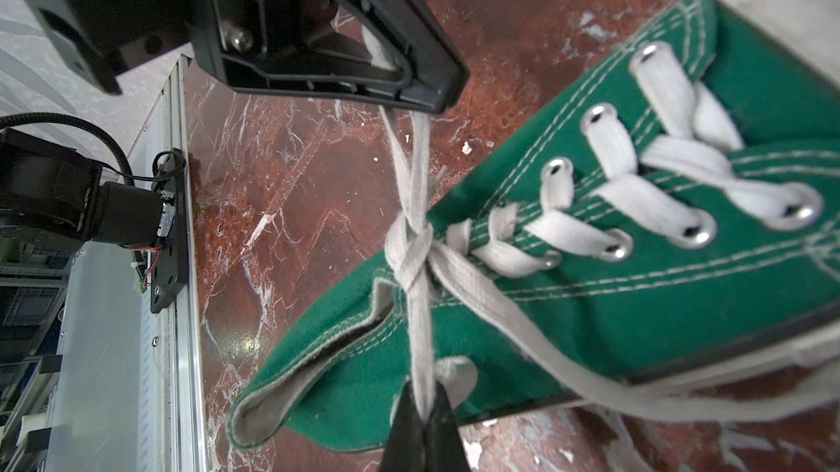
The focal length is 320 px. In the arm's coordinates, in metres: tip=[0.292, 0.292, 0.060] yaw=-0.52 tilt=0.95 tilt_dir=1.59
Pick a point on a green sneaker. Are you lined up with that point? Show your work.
Green sneaker: pixel (670, 225)
Spot straight below the gripper: (489, 372)
Offset right in the picture ~ 0.068 m
Offset up in the picture ~ 0.040 m
Picture right, in the arm's axes = (cos(yaw), sin(yaw)) = (cos(-0.52), sin(-0.52)) = (0.868, -0.497)
Picture up, in the arm's axes = (-sin(yaw), cos(yaw)) = (0.497, 0.868)
Move = offset right * picture right + offset up * picture up = 0.068 * (0.868, -0.497) + 0.040 * (0.497, 0.868) = (0.079, 0.001) m
Target = tip + move = (0.292, 0.292) + (0.079, 0.001) = (0.371, 0.293) m
Distance to move = sqrt(0.079**2 + 0.001**2) = 0.079 m
Lined up (within 0.02 m)? 0.079 >= 0.02, so no
